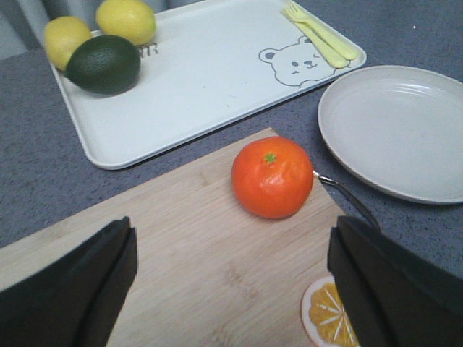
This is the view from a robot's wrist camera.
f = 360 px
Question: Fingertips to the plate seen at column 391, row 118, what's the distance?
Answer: 352 millimeters

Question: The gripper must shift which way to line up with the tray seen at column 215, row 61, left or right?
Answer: left

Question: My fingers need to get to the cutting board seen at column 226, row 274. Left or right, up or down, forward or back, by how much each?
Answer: left by 2 millimeters, down by 113 millimeters, forward by 136 millimeters

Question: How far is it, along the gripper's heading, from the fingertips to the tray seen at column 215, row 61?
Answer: 394 millimeters

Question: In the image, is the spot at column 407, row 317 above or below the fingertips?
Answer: below

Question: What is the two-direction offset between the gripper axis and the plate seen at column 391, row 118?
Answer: right by 186 millimeters, down by 28 millimeters

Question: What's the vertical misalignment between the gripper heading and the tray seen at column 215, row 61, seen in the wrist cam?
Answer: up by 27 millimeters

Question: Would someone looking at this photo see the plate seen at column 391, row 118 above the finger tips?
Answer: yes

